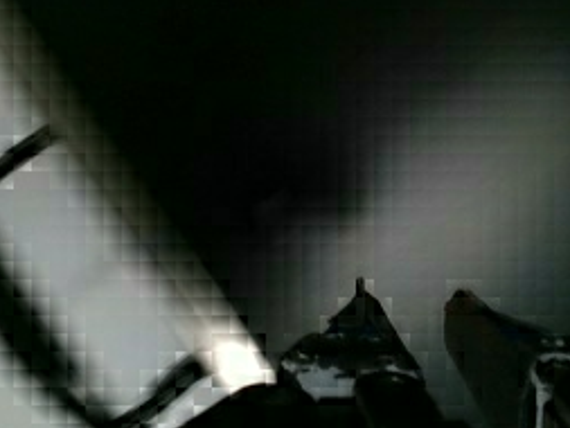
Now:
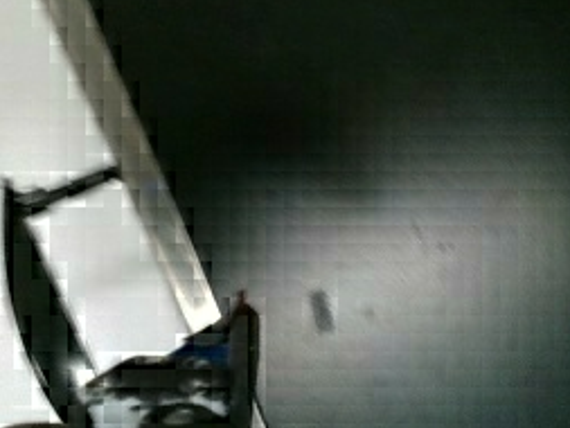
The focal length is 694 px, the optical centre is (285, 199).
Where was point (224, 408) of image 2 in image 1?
on the gripper
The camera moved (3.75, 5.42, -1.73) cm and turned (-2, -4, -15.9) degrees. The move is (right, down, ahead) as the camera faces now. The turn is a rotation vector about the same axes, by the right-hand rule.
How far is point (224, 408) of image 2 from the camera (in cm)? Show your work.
In image 1: it moves with the camera, so can't triangulate
Depth ≈ 10.9 cm
